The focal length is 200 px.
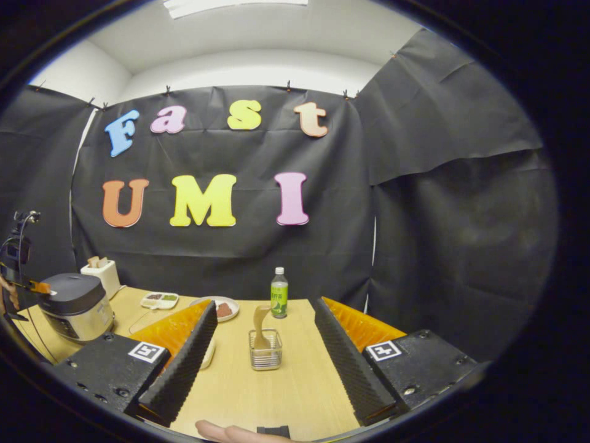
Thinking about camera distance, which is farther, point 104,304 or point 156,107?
point 156,107

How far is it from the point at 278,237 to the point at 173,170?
0.694 meters

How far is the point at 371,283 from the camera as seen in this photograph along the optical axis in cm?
102.6

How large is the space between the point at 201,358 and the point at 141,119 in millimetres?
1384

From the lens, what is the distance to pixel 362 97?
97.0cm

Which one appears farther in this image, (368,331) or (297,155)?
(297,155)

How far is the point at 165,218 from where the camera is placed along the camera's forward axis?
2.845 ft

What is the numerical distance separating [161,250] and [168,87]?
46.84 inches

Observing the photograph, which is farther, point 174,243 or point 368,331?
point 174,243

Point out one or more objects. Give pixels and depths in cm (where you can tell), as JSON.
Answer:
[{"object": "wooden spoon", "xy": [259, 325], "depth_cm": 36.8}, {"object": "worktop", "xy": [268, 394]}, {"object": "chopstick holder", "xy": [265, 357], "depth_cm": 35.9}]

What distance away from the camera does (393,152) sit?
33.34 inches

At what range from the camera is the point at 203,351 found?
0.087m

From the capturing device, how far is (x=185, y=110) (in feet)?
2.842

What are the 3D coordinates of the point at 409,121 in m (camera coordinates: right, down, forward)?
(0.553, -0.511, 0.686)

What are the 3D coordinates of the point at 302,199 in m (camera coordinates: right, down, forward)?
(0.041, -0.129, 1.011)

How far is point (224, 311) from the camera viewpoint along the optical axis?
0.649 meters

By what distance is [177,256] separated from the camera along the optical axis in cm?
86.8

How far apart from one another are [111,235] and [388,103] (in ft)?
5.601
